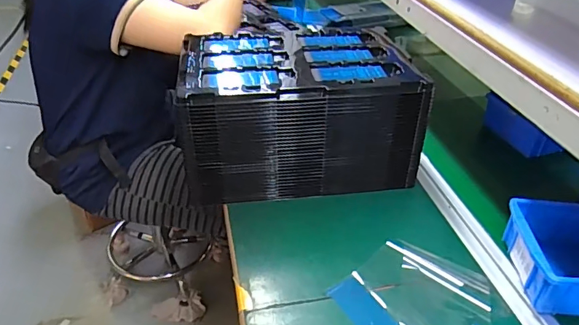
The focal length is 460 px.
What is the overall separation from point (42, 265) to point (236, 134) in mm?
1193

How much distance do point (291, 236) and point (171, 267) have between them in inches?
34.31

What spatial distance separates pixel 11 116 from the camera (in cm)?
200.2

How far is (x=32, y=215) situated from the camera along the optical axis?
5.177 ft

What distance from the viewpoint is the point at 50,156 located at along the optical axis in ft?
3.54

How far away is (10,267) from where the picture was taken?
57.85 inches

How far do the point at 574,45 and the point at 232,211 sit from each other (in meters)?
0.52

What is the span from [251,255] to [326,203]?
0.427 ft

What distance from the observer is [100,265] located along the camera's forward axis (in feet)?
4.82

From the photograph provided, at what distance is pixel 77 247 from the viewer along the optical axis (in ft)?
5.00

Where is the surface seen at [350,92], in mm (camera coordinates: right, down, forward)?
(79, -92, 596)

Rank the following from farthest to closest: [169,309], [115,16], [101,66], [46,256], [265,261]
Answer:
[46,256], [169,309], [101,66], [115,16], [265,261]

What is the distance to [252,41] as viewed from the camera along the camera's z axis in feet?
2.35

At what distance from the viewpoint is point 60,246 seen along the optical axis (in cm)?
153.4

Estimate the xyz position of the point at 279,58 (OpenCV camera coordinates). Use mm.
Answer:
(-15, -152, 667)

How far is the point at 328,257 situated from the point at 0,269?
1335 mm

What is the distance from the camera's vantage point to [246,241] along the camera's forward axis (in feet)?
1.95

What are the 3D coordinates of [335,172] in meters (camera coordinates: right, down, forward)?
(0.067, 0.014, 0.663)

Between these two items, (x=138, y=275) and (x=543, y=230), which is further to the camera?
(x=138, y=275)

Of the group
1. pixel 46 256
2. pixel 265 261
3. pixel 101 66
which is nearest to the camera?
pixel 265 261

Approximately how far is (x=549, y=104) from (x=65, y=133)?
940 mm

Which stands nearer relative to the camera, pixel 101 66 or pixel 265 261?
pixel 265 261

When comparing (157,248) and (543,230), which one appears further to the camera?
(157,248)
